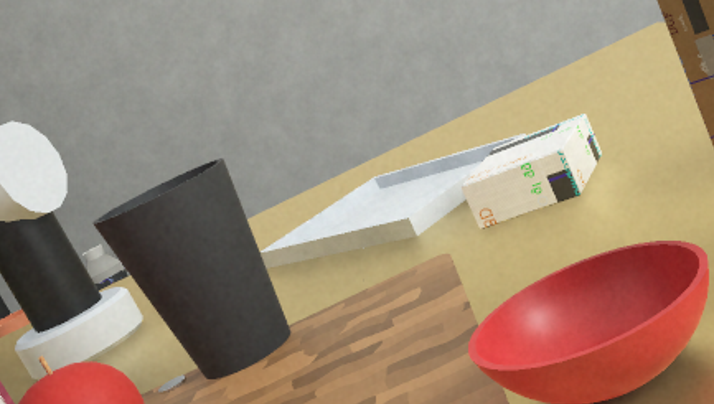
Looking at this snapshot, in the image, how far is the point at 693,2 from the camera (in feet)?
1.048

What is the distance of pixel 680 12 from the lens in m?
0.323

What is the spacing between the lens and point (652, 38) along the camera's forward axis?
105.0cm

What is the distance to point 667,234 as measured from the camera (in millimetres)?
465

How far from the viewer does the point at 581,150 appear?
0.631m

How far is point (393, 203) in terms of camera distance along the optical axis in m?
0.835

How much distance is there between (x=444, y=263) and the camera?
0.599 metres
